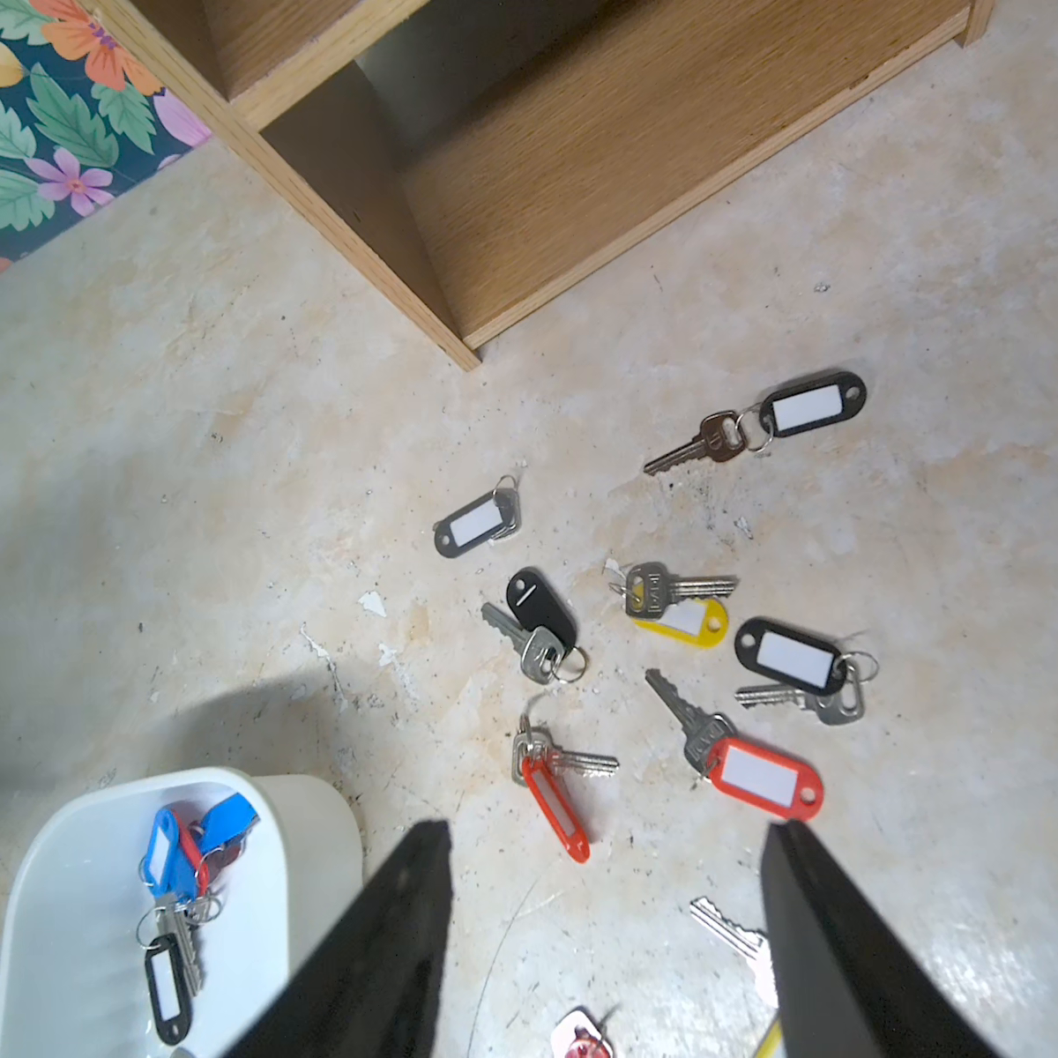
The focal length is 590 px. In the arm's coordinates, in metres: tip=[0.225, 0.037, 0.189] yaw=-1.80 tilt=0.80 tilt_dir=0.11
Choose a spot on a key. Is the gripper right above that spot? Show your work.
Key: at (729, 932)
Going straight down, the gripper lands at: (725, 758)
Offset right in the image ≈ -0.002 m
Offset up in the image ≈ -0.064 m
Image right, in the arm's axes = (cos(yaw), sin(yaw)) = (cos(-1.80), sin(-1.80)) = (-0.227, -0.974)
Image up, in the arm's axes = (-sin(yaw), cos(yaw)) = (0.974, -0.227)
Move = offset right × image right + offset up × image up = -0.002 × (-0.227, -0.974) + (-0.064) × (0.974, -0.227) = (-0.062, 0.016) m
Goal = tip + move = (0.225, 0.037) + (-0.062, 0.016) = (0.163, 0.053) m
Distance to move = √((-0.062)² + 0.016²) = 0.064 m
Lined up (within 0.02 m)? 0.064 ≥ 0.02, so no
